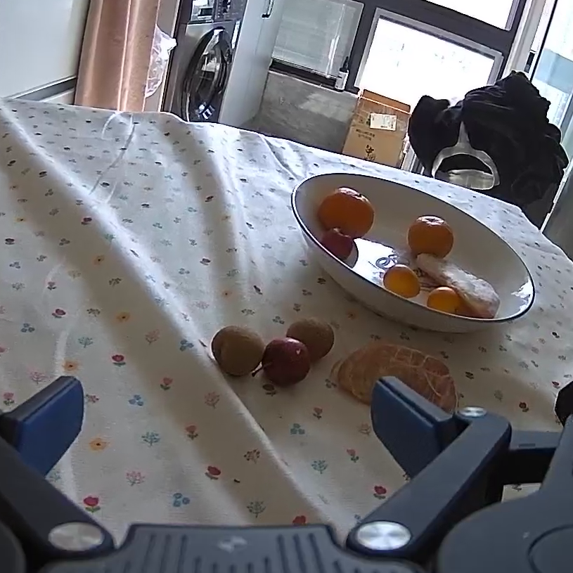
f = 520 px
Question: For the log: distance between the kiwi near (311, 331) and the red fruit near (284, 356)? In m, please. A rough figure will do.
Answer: 0.03 m.

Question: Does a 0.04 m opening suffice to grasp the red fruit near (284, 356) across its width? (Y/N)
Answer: Y.

